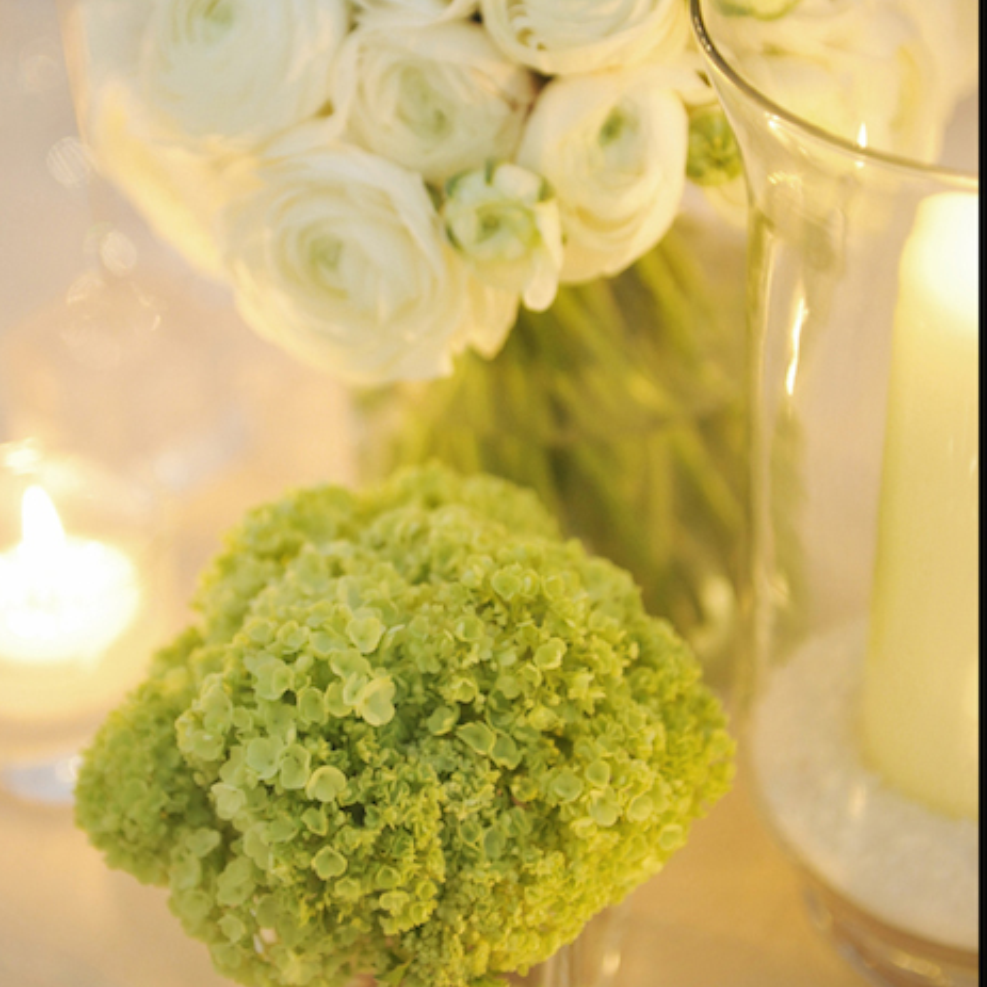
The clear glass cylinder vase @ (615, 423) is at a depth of 60.5 cm.
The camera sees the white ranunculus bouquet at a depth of 52.3 cm.
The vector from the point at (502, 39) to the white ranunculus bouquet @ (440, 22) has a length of 1.7 cm.
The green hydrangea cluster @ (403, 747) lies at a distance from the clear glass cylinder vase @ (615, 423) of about 15.8 cm.
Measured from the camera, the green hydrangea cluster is 47.4 cm away.
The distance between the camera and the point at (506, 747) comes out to 46.9 cm.
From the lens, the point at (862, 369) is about 49.5 cm away.
